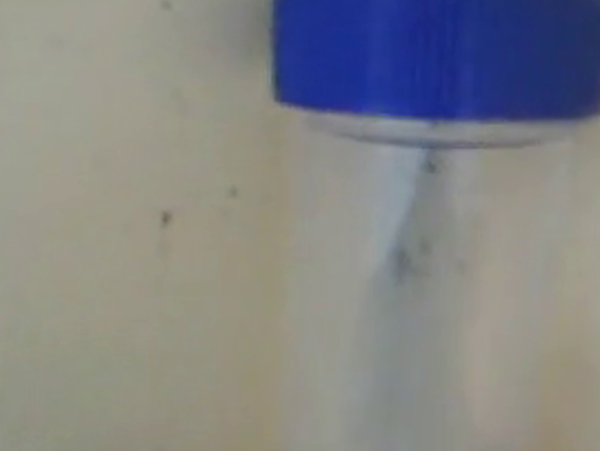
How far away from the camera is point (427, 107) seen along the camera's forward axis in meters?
0.10

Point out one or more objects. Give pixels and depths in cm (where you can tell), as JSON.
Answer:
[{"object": "blue cap", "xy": [443, 43], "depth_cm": 9.5}, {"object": "clear capped tube", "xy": [398, 361]}]

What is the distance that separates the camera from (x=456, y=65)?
0.10 m

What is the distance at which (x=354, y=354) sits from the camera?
0.12 m

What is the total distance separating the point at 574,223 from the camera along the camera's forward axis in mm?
117

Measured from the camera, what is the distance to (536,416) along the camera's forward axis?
122 millimetres

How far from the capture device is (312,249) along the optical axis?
12.1 cm

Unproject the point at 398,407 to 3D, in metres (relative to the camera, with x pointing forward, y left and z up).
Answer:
(0.119, -0.011, -0.020)

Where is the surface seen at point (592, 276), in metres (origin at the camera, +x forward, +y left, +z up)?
(0.117, -0.032, -0.006)

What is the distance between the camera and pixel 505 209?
0.375 ft

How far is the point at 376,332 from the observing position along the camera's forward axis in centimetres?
11.8
